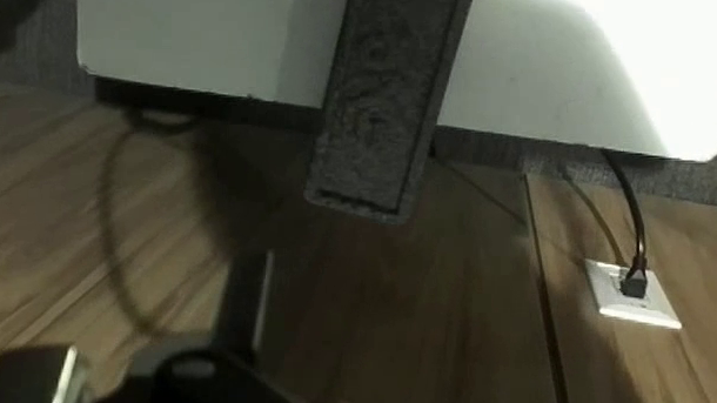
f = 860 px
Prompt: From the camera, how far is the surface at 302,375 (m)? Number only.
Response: 0.697

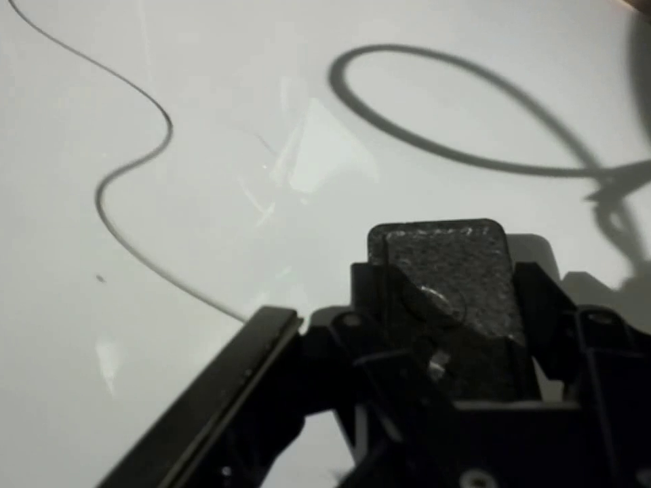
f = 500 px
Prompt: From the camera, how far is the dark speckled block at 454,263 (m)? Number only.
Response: 0.165

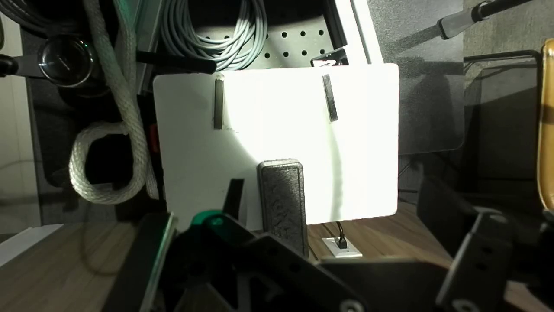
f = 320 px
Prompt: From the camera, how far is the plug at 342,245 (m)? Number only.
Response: 1.005

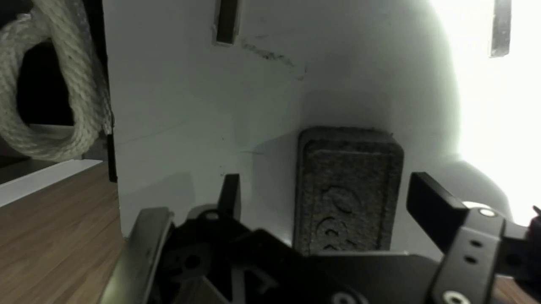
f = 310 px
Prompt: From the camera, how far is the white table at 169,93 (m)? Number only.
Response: 0.182

